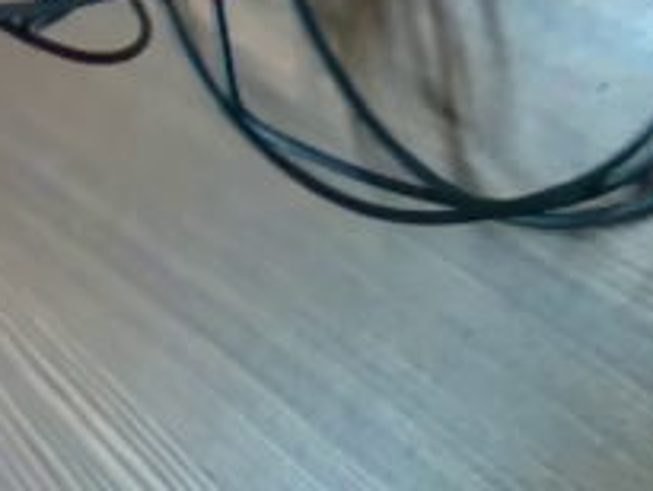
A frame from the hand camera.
If you stretched a string from the spot at pixel (648, 52) straight to the spot at pixel (135, 432), how long would it be?
Answer:
~0.221 meters
For the spot at pixel (135, 432) and the spot at pixel (648, 4), which is farther from the camera?
Answer:
The spot at pixel (135, 432)
Work out how far the spot at pixel (508, 167) is from the spot at pixel (425, 7).
Answer:
~0.055 meters
How far is the spot at pixel (425, 7) from me, looking through this camera?
Answer:
~0.288 meters
Please determine how far apart the spot at pixel (648, 4) and the spot at pixel (571, 240) are.
Answer:
~0.059 meters
